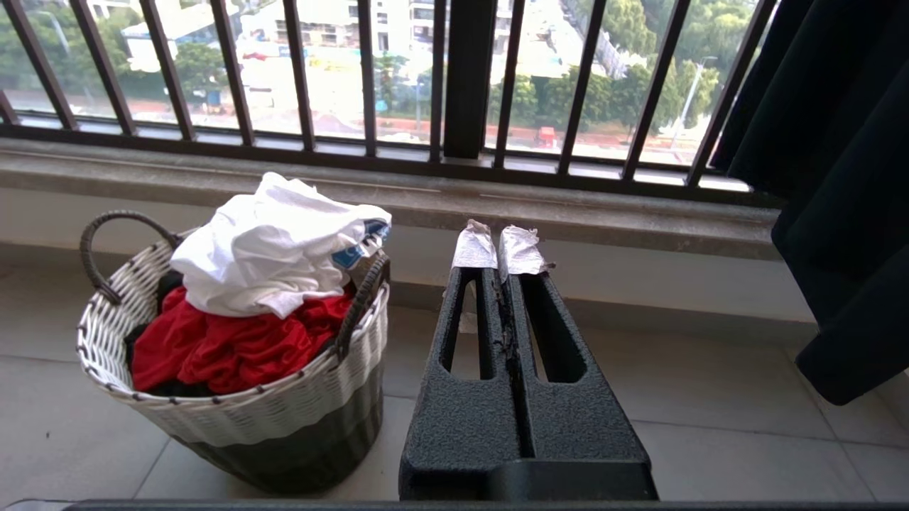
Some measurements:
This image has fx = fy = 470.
* **the laundry basket vs the white garment located at x=253, y=263 closest:** The white garment
* **width (the white garment located at x=253, y=263):** 194 mm
* **camera range to the red garment located at x=231, y=353:** 527 mm
